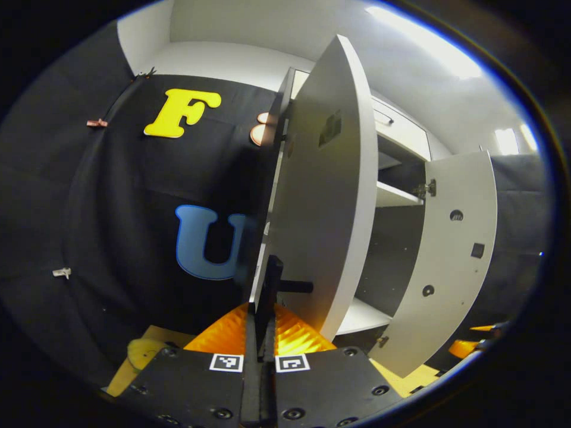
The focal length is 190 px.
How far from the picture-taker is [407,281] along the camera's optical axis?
48.4 cm

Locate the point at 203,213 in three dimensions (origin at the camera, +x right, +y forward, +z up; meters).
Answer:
(-0.293, 0.634, 0.002)

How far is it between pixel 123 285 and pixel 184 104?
2.986 ft

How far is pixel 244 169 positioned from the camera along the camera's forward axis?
688 millimetres

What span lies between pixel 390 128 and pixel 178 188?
0.735m

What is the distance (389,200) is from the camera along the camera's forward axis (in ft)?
1.851

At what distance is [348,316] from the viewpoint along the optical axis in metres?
0.529

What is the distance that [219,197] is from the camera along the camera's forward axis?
25.75 inches

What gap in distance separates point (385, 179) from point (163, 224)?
0.882 metres

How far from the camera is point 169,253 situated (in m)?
0.592

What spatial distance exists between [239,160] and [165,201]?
0.332 m

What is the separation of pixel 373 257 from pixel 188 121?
0.964m

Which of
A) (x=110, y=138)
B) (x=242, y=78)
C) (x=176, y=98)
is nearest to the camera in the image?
(x=110, y=138)

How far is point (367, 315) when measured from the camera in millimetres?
530

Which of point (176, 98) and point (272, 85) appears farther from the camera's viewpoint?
point (272, 85)

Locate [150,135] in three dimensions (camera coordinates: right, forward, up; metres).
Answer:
(-0.521, 0.554, 0.363)

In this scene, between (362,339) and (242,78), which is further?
(242,78)

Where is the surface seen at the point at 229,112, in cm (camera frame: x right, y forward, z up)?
(-21.9, 67.8, 49.7)

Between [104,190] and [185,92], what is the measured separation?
0.598m

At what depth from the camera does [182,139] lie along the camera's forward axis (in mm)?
607

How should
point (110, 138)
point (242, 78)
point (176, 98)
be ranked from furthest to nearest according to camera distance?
point (242, 78)
point (176, 98)
point (110, 138)

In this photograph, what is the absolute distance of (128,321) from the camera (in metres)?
0.505

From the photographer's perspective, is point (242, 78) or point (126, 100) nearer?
point (126, 100)
